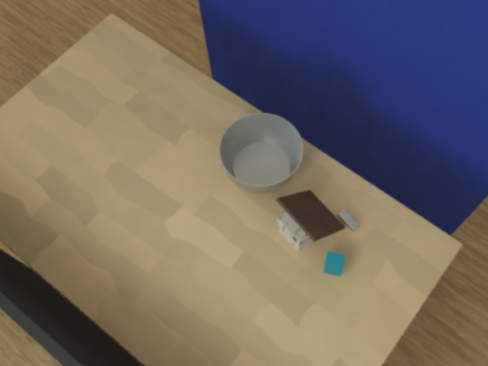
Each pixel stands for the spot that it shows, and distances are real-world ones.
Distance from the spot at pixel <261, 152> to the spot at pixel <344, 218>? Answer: 10 inches.
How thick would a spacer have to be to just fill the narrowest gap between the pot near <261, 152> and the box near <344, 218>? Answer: 5 inches.
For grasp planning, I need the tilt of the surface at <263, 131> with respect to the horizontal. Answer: 68 degrees.
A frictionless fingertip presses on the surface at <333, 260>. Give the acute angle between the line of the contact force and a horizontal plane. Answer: 90 degrees.
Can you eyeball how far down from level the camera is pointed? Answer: 63 degrees.
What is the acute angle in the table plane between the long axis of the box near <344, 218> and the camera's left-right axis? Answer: 50 degrees.
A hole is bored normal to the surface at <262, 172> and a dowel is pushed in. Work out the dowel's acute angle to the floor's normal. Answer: 0 degrees.
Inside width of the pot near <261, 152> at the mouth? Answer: 7 inches.
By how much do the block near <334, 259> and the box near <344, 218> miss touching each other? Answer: 3 inches.
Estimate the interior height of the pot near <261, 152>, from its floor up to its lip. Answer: 3 inches.
